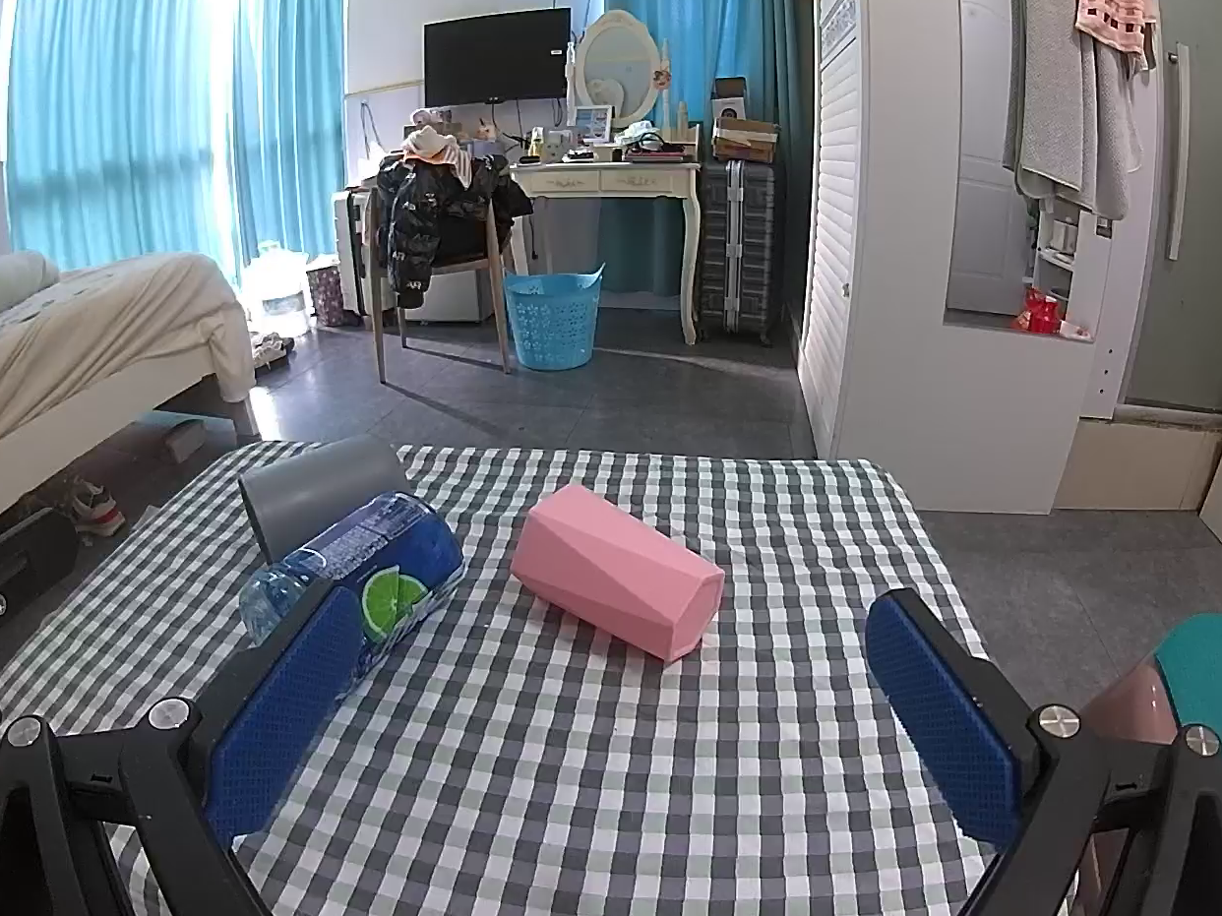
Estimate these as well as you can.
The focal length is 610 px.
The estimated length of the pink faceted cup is 10.7 centimetres.
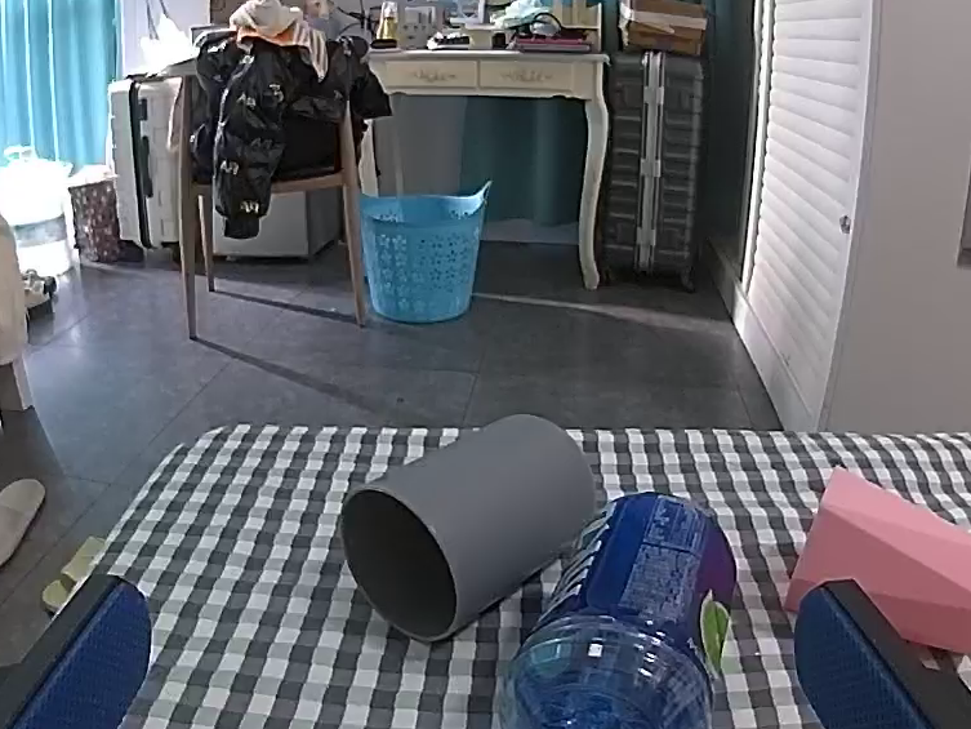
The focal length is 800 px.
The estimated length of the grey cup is 11.8 centimetres.
